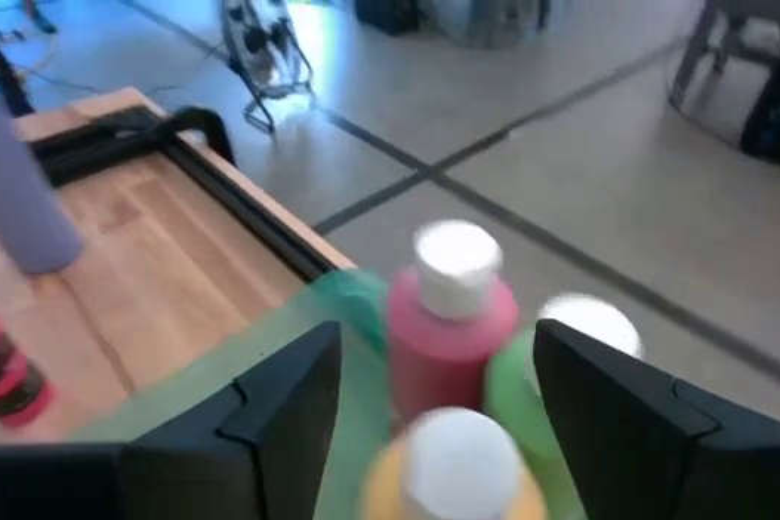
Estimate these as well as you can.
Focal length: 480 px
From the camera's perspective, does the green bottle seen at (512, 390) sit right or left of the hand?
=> right
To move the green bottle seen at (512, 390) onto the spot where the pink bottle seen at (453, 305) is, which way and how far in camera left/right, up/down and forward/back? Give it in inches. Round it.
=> left 1 in, up 1 in, forward 0 in
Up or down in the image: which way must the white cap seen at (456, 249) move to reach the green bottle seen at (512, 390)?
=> down
